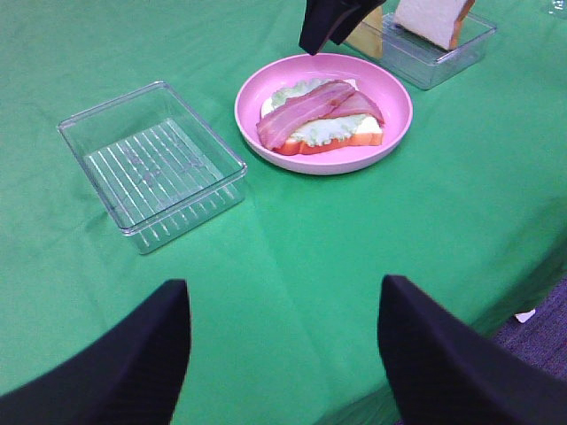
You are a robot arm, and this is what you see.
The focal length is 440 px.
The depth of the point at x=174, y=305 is 0.104 meters.
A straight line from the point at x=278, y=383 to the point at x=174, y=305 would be 0.274 meters long.
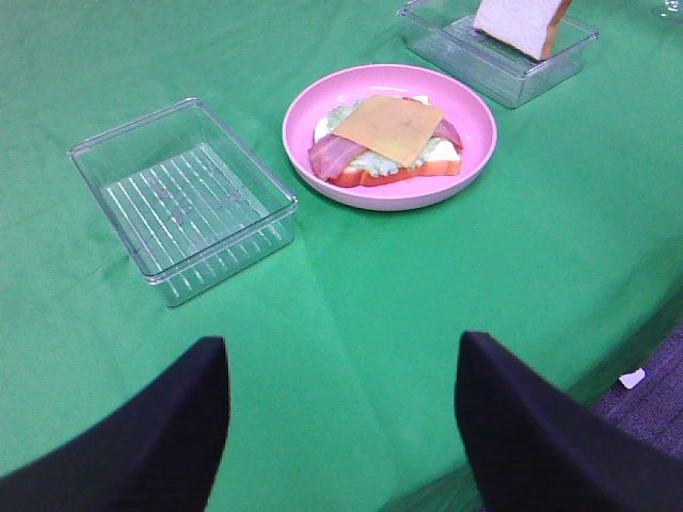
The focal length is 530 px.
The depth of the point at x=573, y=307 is 0.421 meters.
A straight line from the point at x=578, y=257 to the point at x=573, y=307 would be 0.052 meters long.
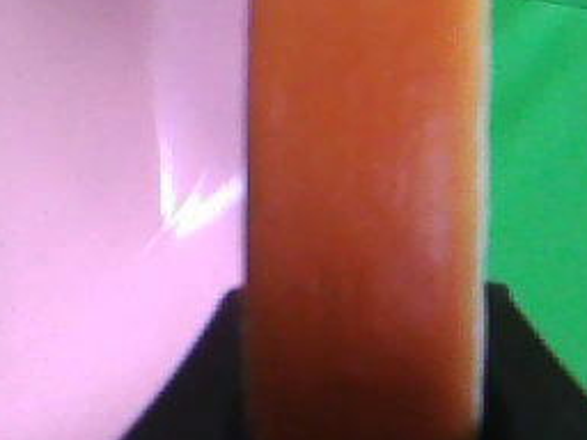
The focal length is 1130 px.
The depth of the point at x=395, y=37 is 0.085 meters.
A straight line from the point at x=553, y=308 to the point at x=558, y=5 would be 0.088 meters long.
